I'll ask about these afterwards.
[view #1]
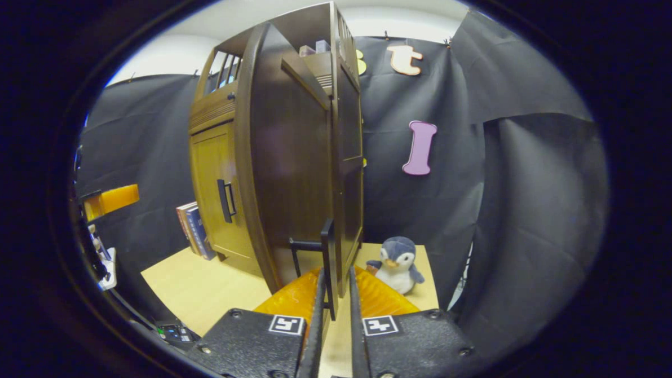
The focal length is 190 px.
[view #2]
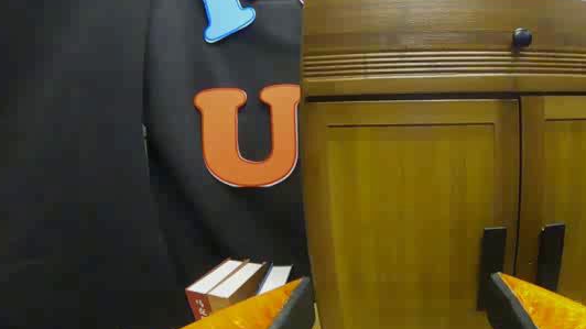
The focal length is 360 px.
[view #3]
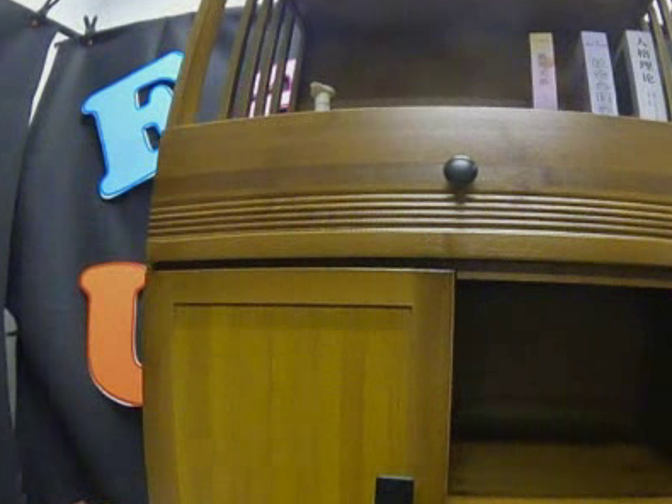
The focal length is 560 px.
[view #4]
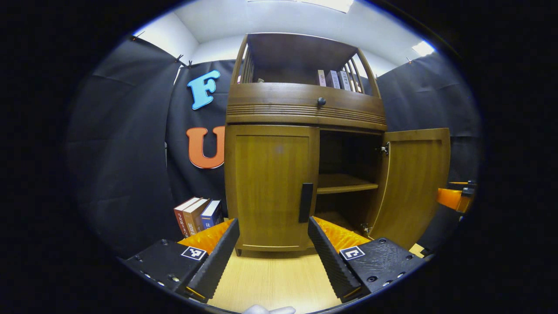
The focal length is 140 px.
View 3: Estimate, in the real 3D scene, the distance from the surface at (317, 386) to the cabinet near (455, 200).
Roughly 7.8 inches.
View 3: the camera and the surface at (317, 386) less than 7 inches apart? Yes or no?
no
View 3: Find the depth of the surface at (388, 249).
I'd estimate 16.8 inches.
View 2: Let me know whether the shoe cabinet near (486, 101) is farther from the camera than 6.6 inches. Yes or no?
yes
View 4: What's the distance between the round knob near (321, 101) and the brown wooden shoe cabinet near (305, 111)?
Somewhere around 2.3 inches.
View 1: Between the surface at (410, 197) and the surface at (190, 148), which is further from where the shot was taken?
The surface at (410, 197) is the farther one.
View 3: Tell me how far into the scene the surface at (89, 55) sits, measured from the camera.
44.9 inches from the camera.
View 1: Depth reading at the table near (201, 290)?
That's 17.0 inches.
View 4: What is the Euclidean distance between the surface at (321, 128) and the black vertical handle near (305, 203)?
About 9.8 inches.
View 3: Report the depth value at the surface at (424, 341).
The depth is 15.9 inches.
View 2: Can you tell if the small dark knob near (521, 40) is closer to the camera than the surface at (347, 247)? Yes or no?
yes
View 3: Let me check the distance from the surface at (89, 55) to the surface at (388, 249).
43.7 inches or so.
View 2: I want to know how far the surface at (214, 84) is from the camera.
I'd say 37.3 inches.
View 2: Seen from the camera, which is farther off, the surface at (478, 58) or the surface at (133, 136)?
The surface at (133, 136) is deeper.
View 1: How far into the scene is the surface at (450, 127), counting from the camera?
29.9 inches or so.
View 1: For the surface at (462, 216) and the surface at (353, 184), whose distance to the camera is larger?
The farther one is the surface at (462, 216).
